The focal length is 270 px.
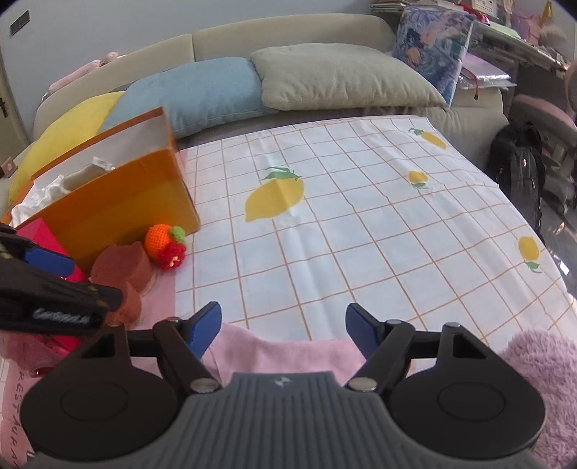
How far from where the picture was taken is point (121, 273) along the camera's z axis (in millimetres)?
240

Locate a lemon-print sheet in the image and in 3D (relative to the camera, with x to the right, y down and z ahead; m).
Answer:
(361, 217), at (0.089, -0.031, 0.305)

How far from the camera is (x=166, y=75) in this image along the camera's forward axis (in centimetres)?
59.3

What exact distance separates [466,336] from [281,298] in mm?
185

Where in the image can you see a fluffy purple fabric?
(541, 379)

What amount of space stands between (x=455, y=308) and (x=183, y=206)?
30.1cm

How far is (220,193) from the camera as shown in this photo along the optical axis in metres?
0.371

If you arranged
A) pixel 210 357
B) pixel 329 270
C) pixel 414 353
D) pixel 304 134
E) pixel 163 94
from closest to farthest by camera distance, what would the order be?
pixel 414 353 → pixel 210 357 → pixel 329 270 → pixel 304 134 → pixel 163 94

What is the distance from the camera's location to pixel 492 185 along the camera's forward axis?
341 millimetres

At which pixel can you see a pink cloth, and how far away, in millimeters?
(289,352), 191 millimeters

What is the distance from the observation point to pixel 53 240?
205 millimetres

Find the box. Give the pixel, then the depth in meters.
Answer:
[119,202], 0.247 meters

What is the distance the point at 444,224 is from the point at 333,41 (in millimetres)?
1122

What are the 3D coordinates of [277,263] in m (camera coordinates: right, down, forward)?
(-0.007, 0.020, 0.273)

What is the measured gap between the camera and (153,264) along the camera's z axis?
282 millimetres

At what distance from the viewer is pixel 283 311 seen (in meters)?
0.235

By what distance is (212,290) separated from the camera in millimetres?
258

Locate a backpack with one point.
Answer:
[519,170]

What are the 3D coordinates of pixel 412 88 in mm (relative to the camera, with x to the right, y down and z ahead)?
(294, -356, 498)

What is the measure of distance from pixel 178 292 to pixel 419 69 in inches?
32.78

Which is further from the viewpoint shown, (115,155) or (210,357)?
(115,155)

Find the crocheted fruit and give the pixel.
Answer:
(166, 245)

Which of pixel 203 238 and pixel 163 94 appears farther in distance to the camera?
pixel 163 94
